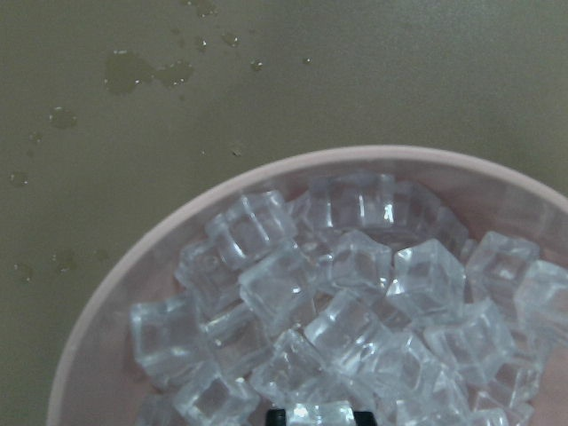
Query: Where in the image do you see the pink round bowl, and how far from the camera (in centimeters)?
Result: (373, 158), 11.7 cm
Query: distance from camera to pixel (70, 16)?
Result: 19.6 cm
